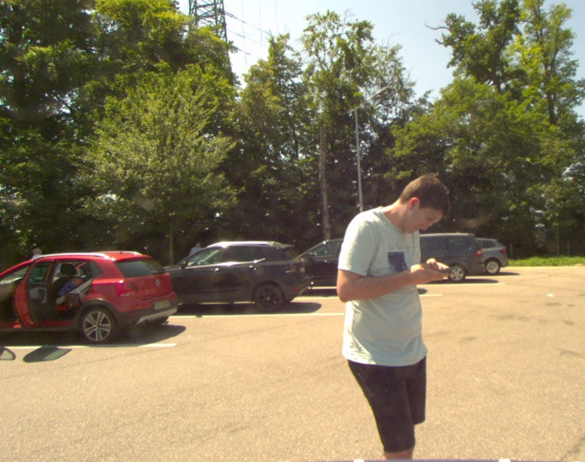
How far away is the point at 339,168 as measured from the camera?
29.4m

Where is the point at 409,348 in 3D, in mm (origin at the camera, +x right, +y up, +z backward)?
(555, -545, -1917)

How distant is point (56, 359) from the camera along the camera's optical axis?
7.20 meters

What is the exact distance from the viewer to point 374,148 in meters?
29.5

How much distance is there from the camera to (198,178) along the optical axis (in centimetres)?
1774

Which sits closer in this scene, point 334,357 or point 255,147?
point 334,357

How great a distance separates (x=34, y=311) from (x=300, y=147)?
23.9 meters

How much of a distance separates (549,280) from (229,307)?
445 inches

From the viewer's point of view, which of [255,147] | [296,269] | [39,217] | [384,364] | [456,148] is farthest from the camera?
[456,148]

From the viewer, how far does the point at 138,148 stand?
60.0ft

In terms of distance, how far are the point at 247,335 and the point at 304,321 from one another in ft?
4.90

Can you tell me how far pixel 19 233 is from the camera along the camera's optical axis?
21.6 meters

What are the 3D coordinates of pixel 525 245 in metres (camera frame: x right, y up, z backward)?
(17.24, -1.00, -29.26)

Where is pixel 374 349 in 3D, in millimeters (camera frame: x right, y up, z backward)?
(378, -525, -1862)

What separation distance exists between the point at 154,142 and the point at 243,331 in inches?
492

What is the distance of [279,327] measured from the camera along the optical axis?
28.1ft

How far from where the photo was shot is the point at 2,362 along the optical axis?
286 inches

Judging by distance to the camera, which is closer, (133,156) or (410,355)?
(410,355)

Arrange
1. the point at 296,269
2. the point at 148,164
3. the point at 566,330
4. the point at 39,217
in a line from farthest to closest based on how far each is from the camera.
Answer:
the point at 39,217 > the point at 148,164 > the point at 296,269 > the point at 566,330

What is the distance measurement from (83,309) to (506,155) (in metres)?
25.2

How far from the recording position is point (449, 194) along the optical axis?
27.9 m

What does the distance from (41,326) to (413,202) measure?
21.7 m

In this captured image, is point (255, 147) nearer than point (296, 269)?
No
